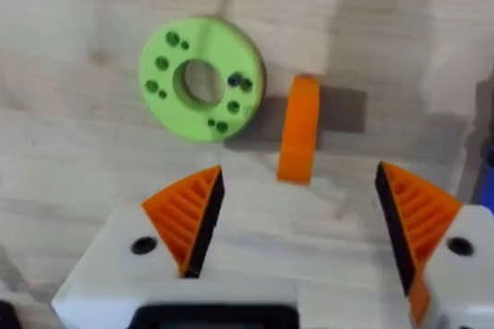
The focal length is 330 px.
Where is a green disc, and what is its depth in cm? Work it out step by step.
Position in the image: (198, 37)
Opposite edges: (156, 32), (246, 122)
Size in pixels = √((246 − 156)² + (122 − 32)²) = 127 px
True size ≈ 8.6 cm
Depth = focal length × true size ÷ size in pixels = 330 × 8.6 ÷ 127 = 22.3 cm
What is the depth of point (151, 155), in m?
0.29
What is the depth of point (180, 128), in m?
0.26
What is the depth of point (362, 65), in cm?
24.7
